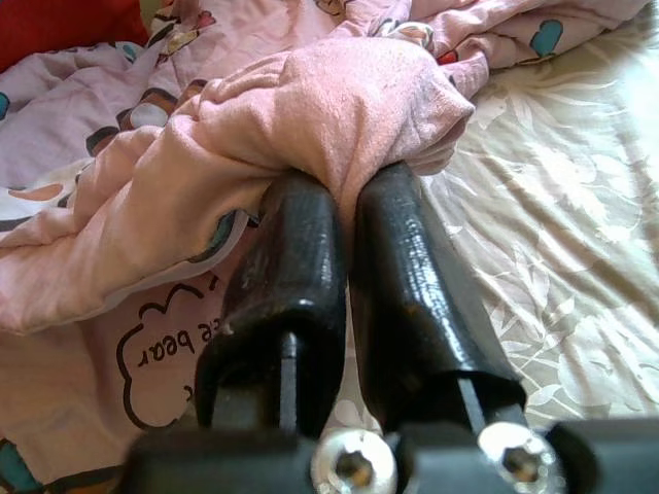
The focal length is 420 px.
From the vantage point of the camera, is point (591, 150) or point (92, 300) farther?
point (591, 150)

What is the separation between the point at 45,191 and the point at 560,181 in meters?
0.46

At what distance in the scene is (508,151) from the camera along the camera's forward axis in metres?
0.43

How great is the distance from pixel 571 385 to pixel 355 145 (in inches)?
12.92

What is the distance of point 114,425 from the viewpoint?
270 millimetres

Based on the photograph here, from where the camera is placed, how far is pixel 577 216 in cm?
38.6

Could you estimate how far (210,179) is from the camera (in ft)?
0.34

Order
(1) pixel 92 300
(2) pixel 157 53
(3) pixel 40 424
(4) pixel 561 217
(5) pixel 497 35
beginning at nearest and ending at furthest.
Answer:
1. (1) pixel 92 300
2. (3) pixel 40 424
3. (4) pixel 561 217
4. (5) pixel 497 35
5. (2) pixel 157 53

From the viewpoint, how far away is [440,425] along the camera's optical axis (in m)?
0.07

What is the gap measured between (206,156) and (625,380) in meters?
0.36

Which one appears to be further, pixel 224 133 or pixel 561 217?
pixel 561 217

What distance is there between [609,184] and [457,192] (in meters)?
0.15

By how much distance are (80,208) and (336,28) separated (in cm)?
36.8

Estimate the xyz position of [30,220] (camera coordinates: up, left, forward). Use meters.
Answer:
(0.014, 0.189, 0.265)

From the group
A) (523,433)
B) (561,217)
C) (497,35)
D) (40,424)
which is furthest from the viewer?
(497,35)

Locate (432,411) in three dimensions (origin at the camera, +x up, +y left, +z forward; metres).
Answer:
(-0.033, -0.021, 0.079)

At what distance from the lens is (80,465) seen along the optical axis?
26.2cm

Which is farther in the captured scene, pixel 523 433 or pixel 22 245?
pixel 22 245

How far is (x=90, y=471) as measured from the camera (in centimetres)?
26.5

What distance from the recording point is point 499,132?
1.458 feet

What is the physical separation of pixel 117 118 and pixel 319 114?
45.7 cm

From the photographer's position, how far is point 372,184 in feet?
0.24

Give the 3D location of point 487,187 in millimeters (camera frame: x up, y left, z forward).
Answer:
(55, -163, 409)
